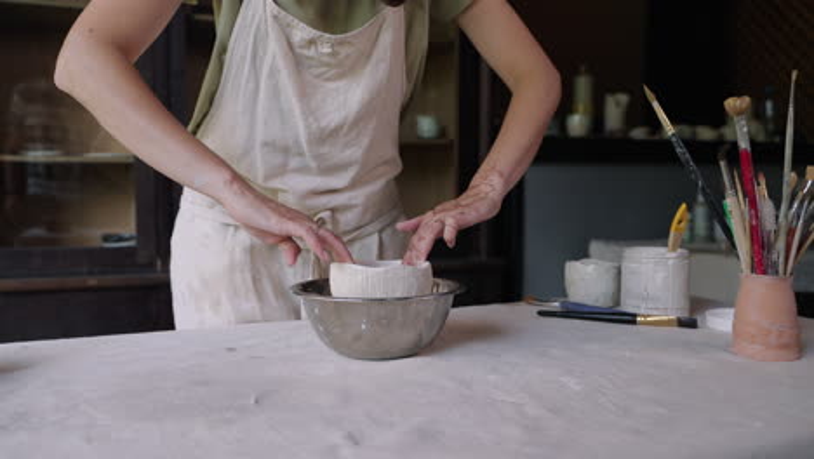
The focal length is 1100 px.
Report the depth value at the surface at [80, 66]. A rough figure will do. Write numbers in words. Answer: five feet
Tell me the distance from the viewpoint to the terracotta pot located at [766, 320]. A rough figure will do. Write numbers in words. Answer: four feet
The surface at [80, 66] to the terracotta pot located at [766, 320], how far? A rough figure will do. Write numbers in words. Answer: three feet
From the camera, how far is the ceramic cup located at [381, 279]? A rough figure will do. Write numbers in words. Answer: four feet
I want to know how far the stainless steel bowl located at [376, 320] is from the camera. A rough figure will do. Write numbers in words. Answer: four feet
Tell me the distance from the viewpoint to the surface at [256, 169]. A rough figure will do. Write numbers in words. Answer: five feet
From the camera, how far is the surface at [240, 152]? A rough figure will do. Write numbers in words. Answer: five feet
Does the surface at [214, 280] lie beyond 4 feet of the camera? Return a boolean. Answer: true
